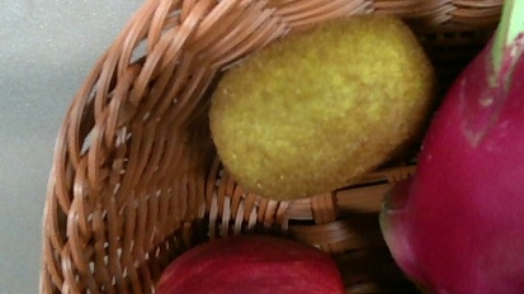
<question>The rough yellow fruit seen at column 320, row 105 — real length? Give it in centimetres. Digits only.</question>
<answer>6</answer>
<question>Jaw opening for the rough yellow fruit seen at column 320, row 105? Give it in centimetres. Digits only.</question>
<answer>5</answer>
<question>Tell me the distance between the camera and the rough yellow fruit seen at column 320, row 105. Give it in centimetres. Digits only.</question>
<answer>13</answer>
